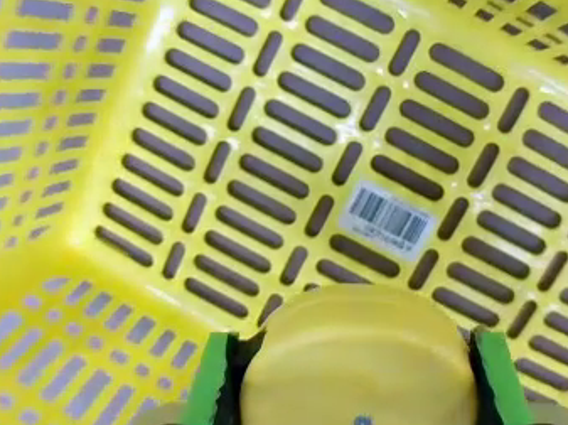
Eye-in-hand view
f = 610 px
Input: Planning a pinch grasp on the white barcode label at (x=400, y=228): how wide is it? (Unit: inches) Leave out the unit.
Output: 0.9
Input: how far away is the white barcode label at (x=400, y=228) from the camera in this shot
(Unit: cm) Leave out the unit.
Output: 27.5
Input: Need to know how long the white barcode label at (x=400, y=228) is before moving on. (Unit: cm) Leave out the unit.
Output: 3.9
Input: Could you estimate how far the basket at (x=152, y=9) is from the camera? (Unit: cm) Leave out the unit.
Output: 26.0
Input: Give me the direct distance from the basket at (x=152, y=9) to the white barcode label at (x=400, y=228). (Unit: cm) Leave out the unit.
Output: 15.0
